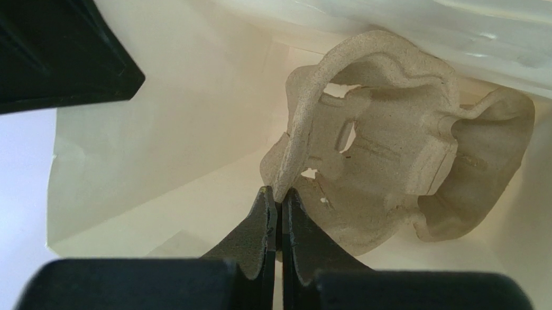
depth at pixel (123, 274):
3.3 centimetres
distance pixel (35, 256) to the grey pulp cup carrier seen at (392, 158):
68.1 centimetres
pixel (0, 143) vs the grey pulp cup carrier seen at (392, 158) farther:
pixel (0, 143)
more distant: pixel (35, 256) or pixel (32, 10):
pixel (35, 256)
